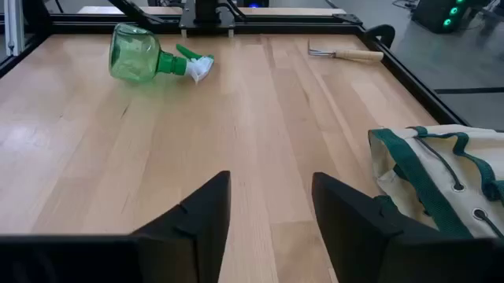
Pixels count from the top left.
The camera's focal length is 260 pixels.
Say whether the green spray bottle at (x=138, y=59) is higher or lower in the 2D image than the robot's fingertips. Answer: Higher
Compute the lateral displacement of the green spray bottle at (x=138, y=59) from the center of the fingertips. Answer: Left 0.191m
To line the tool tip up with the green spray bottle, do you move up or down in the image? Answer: Up
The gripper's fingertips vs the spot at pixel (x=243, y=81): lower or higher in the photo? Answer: Lower
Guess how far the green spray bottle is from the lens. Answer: About 0.404m
